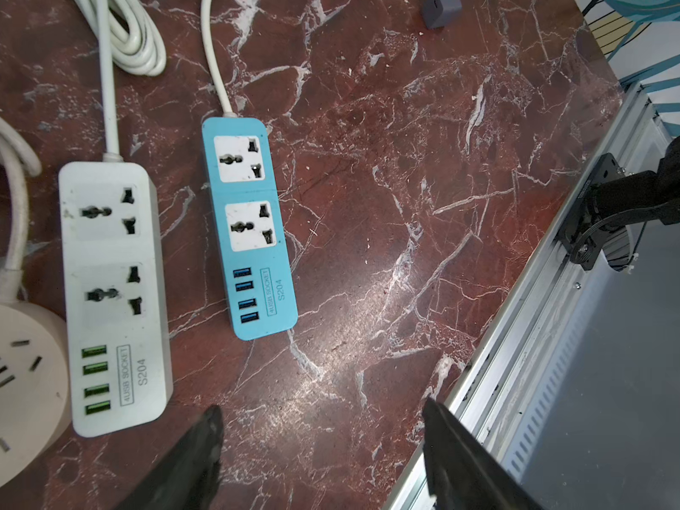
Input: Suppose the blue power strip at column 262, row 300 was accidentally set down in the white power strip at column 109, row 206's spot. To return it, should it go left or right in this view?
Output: right
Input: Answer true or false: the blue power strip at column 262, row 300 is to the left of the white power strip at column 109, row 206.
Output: false
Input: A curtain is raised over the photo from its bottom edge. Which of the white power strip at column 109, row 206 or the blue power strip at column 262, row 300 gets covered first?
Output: the blue power strip
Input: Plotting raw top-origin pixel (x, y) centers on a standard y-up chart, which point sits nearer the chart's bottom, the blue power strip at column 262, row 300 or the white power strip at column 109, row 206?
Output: the white power strip
